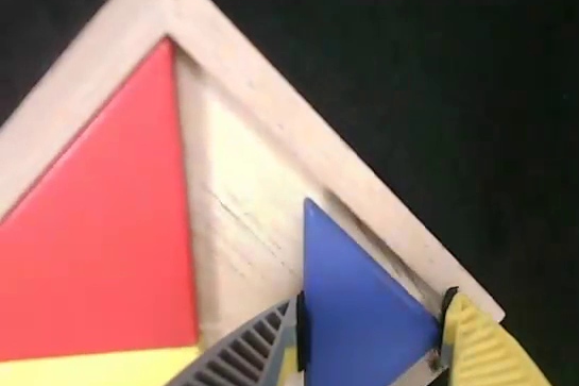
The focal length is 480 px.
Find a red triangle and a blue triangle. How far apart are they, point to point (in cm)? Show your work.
Red triangle: pixel (98, 274), depth ≈ 10.9 cm
Blue triangle: pixel (369, 333), depth ≈ 12.1 cm
Difference across the image ≈ 6.4 cm
Depth difference = 12.1 - 10.9 = 1.2 cm
Straight-line distance = √(difference across the image² + depth difference²) = √(6.4² + 1.2²) = 6.5 cm
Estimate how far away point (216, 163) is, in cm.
11.2
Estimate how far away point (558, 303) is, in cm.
15.3
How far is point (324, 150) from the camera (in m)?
0.111
